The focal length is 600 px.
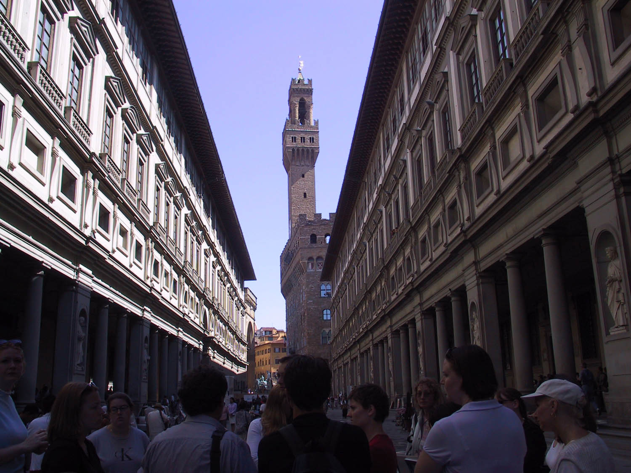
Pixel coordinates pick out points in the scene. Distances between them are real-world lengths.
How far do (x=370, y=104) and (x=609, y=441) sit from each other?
27.2m

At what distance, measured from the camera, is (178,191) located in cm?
3772

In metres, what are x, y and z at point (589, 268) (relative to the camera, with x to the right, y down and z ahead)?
(9.19, 1.07, 20.05)

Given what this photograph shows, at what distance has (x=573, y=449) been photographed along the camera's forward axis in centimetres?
362

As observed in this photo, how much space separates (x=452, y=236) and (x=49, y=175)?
45.4 ft

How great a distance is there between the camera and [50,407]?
340 inches

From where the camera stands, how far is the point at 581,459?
11.7ft

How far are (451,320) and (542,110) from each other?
52.0 ft

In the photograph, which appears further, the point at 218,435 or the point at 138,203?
the point at 138,203

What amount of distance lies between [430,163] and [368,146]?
15588 millimetres

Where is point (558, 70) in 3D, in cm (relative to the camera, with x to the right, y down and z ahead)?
(556, -379, 1366)

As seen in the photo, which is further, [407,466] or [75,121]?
[75,121]

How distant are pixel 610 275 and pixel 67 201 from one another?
15.6m

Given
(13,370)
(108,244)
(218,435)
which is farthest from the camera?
(108,244)

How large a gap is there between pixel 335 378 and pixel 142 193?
183 feet

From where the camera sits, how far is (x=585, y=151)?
12570mm

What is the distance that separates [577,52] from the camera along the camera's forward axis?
1292cm

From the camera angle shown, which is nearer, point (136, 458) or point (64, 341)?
point (136, 458)

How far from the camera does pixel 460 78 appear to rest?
827 inches

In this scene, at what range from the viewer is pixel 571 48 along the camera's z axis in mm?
13195

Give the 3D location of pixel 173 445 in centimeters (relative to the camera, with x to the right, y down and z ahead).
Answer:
(-90, 132, 377)

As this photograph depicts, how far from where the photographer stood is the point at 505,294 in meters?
23.3

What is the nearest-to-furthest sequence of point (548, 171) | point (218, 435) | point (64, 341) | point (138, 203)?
point (218, 435)
point (548, 171)
point (64, 341)
point (138, 203)
